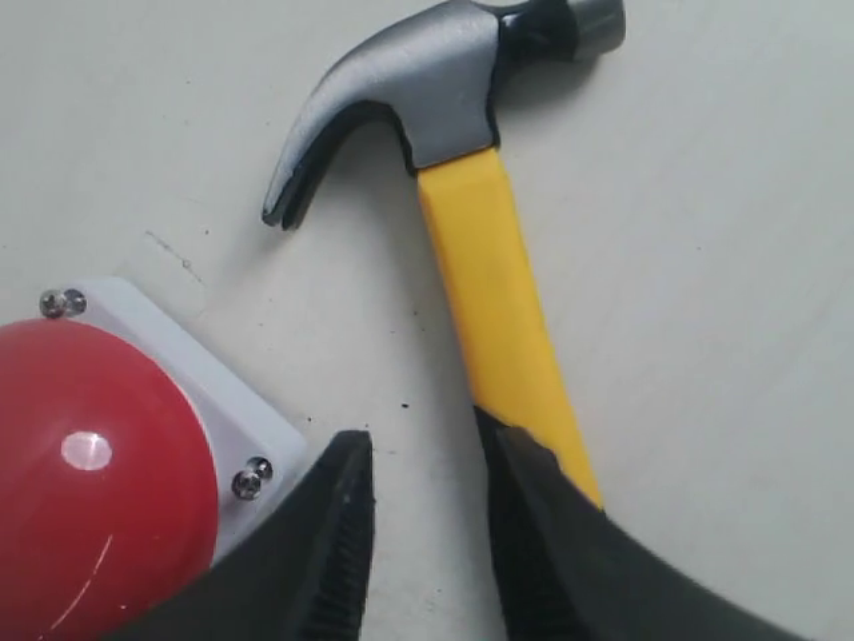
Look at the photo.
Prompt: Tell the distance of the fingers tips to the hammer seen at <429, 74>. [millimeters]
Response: About 104 millimeters

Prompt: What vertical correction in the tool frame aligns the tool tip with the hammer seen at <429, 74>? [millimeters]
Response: 68 millimeters up

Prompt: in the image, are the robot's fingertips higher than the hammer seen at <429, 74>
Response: No

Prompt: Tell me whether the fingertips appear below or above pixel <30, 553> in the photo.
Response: Above

